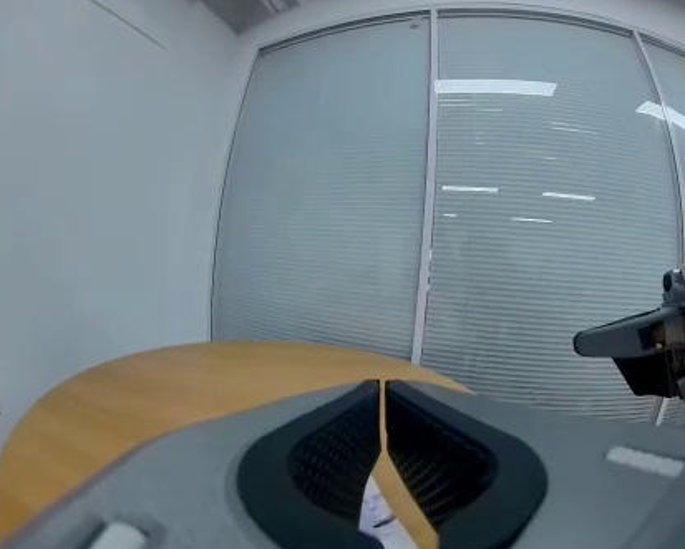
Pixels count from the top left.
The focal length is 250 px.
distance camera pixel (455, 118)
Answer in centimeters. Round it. 84
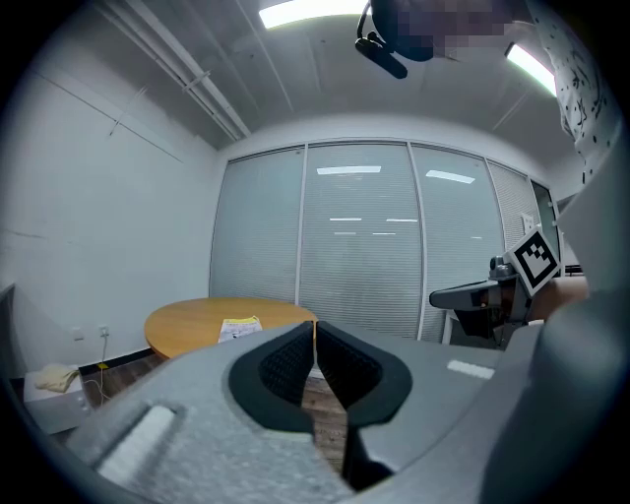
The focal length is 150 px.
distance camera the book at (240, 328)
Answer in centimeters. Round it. 60
